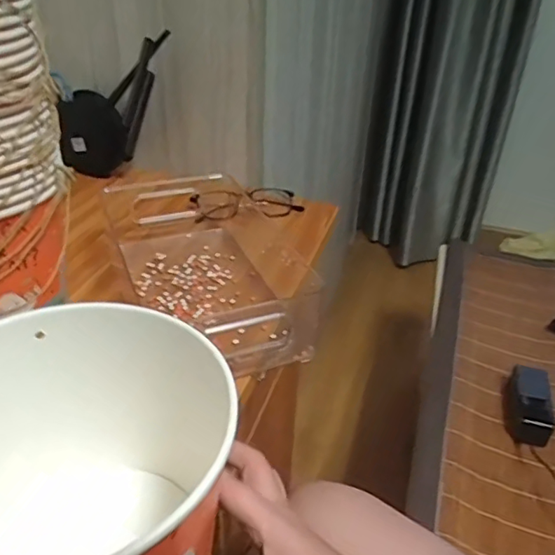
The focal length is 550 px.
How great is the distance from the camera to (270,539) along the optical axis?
33.8 centimetres

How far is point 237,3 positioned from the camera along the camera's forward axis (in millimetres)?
657

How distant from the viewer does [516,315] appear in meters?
1.093

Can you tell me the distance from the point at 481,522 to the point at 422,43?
1447mm

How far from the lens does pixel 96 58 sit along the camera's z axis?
0.747 meters

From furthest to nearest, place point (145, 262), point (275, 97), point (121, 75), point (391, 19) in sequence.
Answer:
1. point (391, 19)
2. point (275, 97)
3. point (121, 75)
4. point (145, 262)

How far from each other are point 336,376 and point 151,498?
1156 millimetres

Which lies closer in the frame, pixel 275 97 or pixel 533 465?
pixel 533 465

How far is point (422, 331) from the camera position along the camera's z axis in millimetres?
1592

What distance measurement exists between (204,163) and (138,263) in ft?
0.771

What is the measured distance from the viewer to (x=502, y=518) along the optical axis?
732 mm

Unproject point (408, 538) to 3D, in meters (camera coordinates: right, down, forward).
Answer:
(0.127, 0.252, 0.529)

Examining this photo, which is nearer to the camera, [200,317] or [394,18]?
[200,317]

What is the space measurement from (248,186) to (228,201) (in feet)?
0.292

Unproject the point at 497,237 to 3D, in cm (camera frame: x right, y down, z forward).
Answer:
(72.8, -13.1, 181.3)

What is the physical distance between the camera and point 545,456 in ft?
2.662

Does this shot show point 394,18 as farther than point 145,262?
Yes

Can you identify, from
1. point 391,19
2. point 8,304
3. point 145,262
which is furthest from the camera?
point 391,19

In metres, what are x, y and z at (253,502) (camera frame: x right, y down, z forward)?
(-0.016, 0.145, 0.352)

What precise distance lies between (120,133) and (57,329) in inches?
19.48

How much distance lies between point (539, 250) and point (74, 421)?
180.3 cm

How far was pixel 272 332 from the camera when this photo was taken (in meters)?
0.508

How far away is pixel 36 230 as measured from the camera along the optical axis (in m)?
0.440
